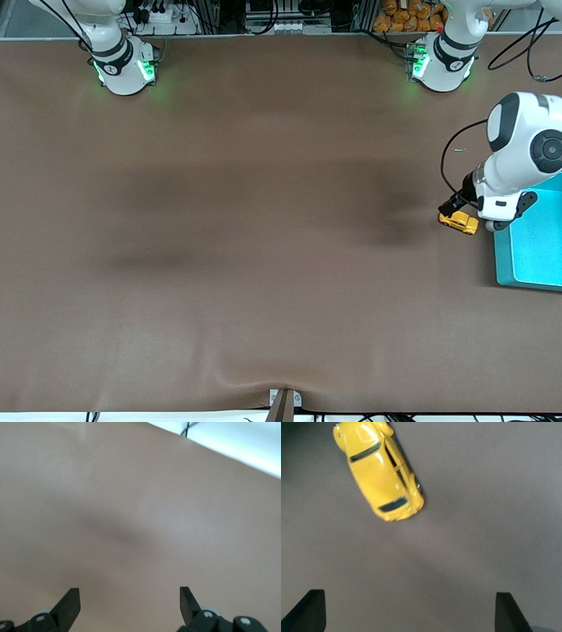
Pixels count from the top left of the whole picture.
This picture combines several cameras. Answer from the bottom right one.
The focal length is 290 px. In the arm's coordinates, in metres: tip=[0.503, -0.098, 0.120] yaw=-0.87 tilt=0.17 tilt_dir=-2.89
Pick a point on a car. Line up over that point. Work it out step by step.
Car: at (380, 464)
Spot straight below the gripper: (427, 530)
Offset right in the picture ≈ -0.035 m
Offset up in the picture ≈ 0.070 m
Picture right, in the arm's axes = (cos(yaw), sin(yaw)) = (cos(-0.87), sin(-0.87)) = (0.645, -0.764)
Picture up, in the arm's axes = (-sin(yaw), cos(yaw)) = (0.764, 0.645)
Move = offset right · picture right + offset up · picture up = -0.035 · (0.645, -0.764) + 0.070 · (0.764, 0.645) = (0.031, 0.072) m
Goal = tip + move = (0.503, -0.098) + (0.031, 0.072) = (0.534, -0.026) m
Length of the move = √(0.031² + 0.072²) = 0.078 m
Already lined up (within 0.02 m)? 0.078 ≥ 0.02, so no
